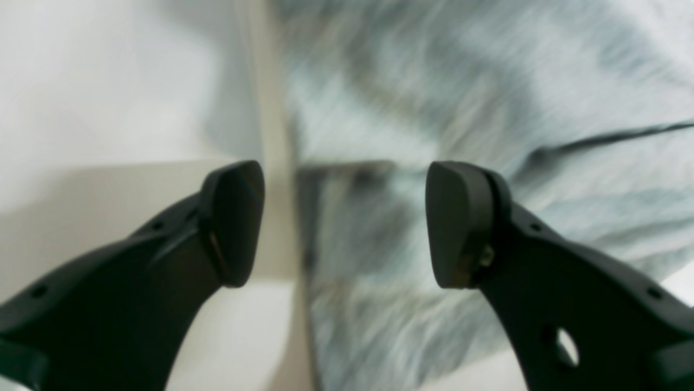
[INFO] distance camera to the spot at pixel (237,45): 10.7 cm
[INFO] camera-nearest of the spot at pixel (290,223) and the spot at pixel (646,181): The spot at pixel (290,223)
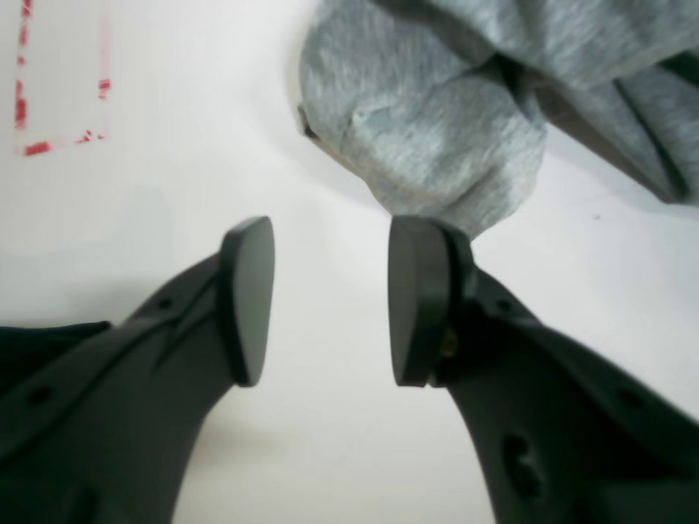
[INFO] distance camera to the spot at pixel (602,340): 17.8 cm
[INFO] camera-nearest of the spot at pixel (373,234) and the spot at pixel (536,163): The spot at pixel (536,163)
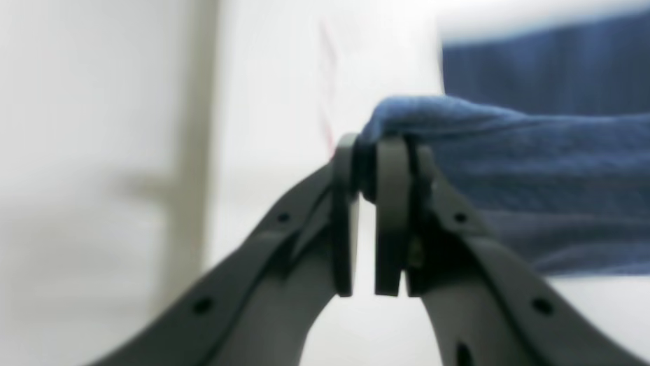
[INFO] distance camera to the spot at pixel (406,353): 33.4 cm
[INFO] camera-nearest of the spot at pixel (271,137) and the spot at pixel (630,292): The spot at pixel (630,292)
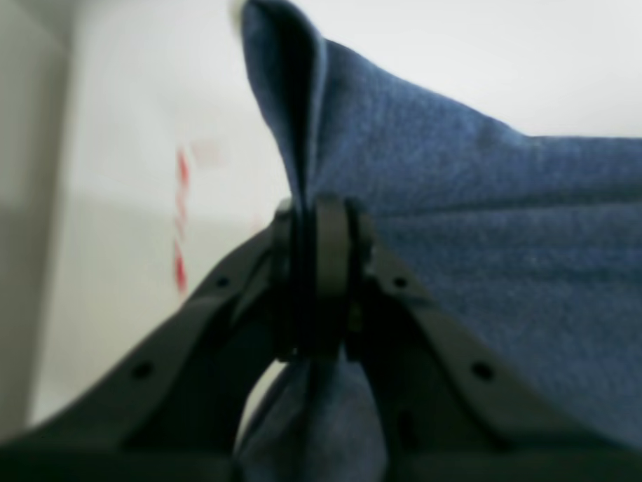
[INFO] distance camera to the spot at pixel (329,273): 9.4 cm
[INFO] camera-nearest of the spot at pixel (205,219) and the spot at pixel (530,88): The spot at pixel (530,88)
